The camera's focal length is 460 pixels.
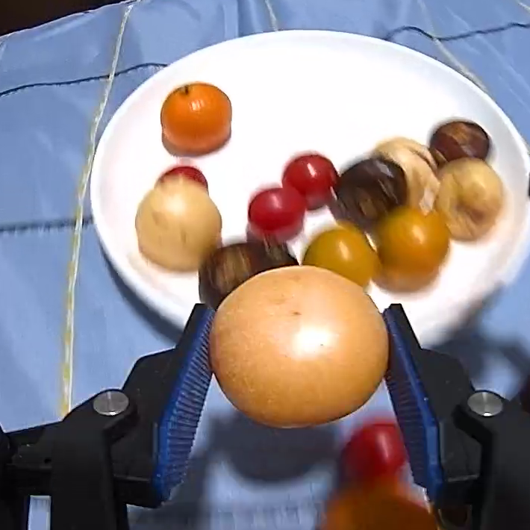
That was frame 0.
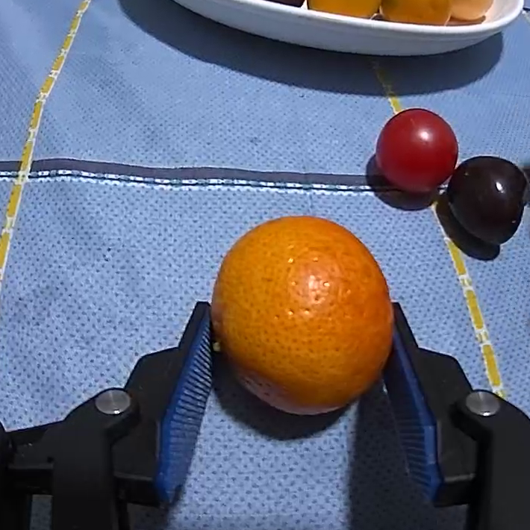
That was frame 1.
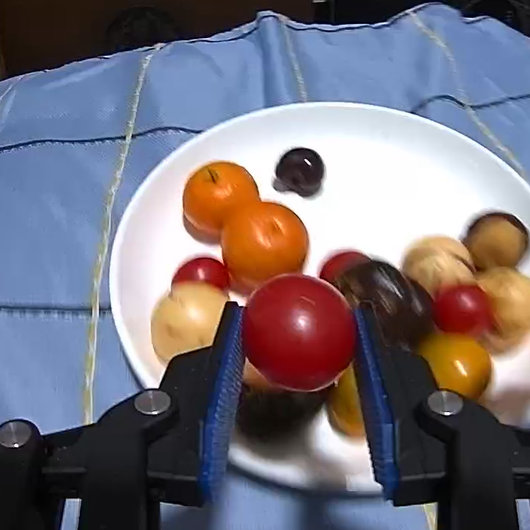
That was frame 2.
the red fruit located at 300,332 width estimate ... 0.028 m
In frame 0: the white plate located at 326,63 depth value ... 0.336 m
